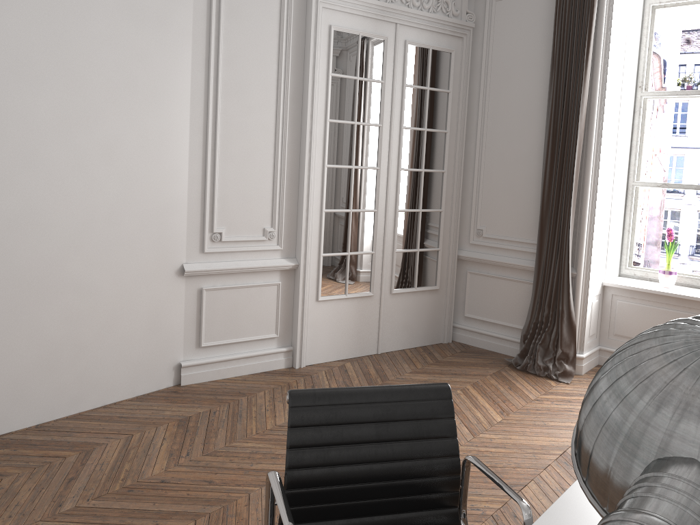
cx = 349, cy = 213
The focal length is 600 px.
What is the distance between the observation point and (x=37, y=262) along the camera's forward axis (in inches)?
129

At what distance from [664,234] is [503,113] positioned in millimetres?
3671

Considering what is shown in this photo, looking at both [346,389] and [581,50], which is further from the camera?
[581,50]

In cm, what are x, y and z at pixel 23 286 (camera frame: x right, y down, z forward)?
(-175, 39, 323)

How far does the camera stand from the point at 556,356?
4.65 m

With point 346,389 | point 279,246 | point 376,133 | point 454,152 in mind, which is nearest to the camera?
point 346,389

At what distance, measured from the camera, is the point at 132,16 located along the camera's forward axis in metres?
3.55

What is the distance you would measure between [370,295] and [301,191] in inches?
41.2

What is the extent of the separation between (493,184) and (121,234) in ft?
9.89

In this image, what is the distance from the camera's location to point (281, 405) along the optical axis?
3.79 m

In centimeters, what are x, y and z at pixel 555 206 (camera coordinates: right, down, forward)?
(159, -6, 469)

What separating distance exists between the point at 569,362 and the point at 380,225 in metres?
1.77

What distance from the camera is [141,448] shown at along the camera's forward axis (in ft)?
10.3

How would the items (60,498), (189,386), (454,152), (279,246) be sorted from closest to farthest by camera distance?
(60,498) < (189,386) < (279,246) < (454,152)

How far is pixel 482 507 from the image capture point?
2767 millimetres

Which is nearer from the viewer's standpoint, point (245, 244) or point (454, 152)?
point (245, 244)

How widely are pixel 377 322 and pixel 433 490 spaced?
3206mm

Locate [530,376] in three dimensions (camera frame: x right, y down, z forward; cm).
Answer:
(136, 123, 457)

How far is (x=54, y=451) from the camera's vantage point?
3.07m

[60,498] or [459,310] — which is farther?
[459,310]

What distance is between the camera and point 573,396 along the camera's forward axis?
419cm

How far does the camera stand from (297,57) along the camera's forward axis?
14.1ft

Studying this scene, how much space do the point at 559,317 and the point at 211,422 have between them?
2698 mm
